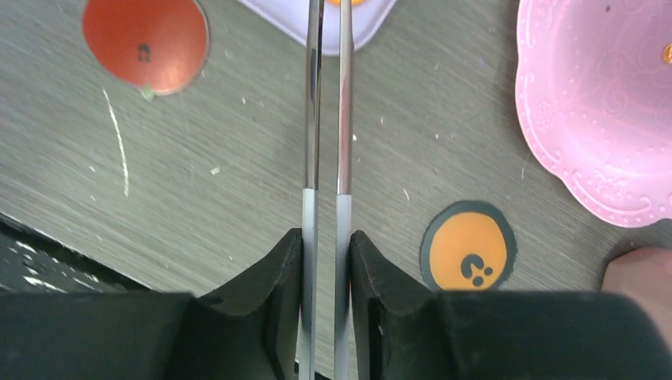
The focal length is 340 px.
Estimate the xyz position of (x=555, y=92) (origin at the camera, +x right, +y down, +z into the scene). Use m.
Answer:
(0.167, -0.077, 0.255)

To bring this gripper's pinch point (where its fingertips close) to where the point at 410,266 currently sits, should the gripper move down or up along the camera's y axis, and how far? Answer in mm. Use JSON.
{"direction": "down", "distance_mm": 42}

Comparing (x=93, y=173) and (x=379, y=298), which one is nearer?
(x=379, y=298)

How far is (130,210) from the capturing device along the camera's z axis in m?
0.27

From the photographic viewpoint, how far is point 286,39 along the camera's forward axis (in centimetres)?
24.6

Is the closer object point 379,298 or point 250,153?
point 379,298

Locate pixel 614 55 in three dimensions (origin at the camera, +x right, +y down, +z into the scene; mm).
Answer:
(211, -103, 252)

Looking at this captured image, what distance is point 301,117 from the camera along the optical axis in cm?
25.8

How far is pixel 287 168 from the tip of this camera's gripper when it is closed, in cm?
12.6

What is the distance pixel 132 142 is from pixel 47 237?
10.7 cm

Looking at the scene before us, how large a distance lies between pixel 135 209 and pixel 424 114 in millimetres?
236

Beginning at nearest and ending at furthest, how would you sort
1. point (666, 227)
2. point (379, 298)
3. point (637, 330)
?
1. point (637, 330)
2. point (379, 298)
3. point (666, 227)

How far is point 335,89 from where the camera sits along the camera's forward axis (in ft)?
0.83

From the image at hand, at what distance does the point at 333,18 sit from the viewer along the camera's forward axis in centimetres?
24.1

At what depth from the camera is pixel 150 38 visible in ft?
0.79

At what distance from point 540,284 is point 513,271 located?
0.03m

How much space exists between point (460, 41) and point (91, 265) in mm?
338

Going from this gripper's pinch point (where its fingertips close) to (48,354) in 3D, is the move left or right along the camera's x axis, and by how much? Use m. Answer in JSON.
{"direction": "left", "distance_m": 0.022}

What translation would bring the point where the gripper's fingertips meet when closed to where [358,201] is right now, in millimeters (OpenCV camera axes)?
(24, -12, 124)

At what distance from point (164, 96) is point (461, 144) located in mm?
227

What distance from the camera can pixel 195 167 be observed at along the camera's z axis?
263mm

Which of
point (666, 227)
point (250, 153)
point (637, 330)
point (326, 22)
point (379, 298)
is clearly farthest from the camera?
point (666, 227)

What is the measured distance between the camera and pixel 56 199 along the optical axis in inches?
10.40

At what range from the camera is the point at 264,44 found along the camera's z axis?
0.807 ft

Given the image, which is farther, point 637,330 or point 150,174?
point 150,174

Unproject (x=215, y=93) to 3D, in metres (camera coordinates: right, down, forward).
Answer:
(-0.086, -0.075, 0.252)

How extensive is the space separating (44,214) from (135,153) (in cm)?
9.1
